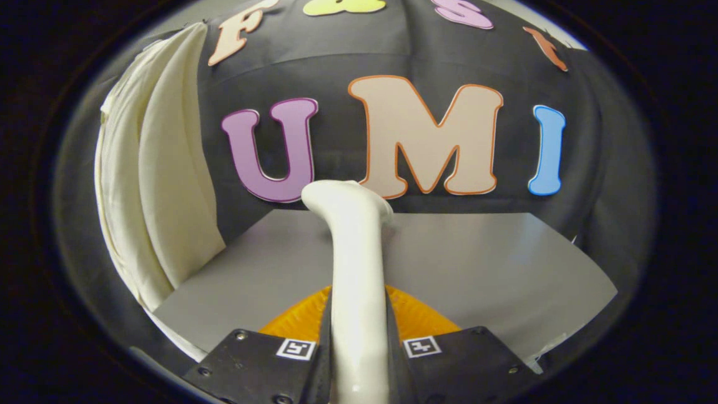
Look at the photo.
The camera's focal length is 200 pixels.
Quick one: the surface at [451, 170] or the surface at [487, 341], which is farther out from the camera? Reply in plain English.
Between the surface at [487, 341] and the surface at [451, 170], the greater distance from the camera belongs to the surface at [451, 170].
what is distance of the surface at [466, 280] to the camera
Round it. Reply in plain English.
From where the picture was taken, the surface at [466, 280] is about 17 cm away.
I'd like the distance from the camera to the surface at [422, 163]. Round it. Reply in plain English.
The surface at [422, 163] has a depth from the camera of 44 cm.
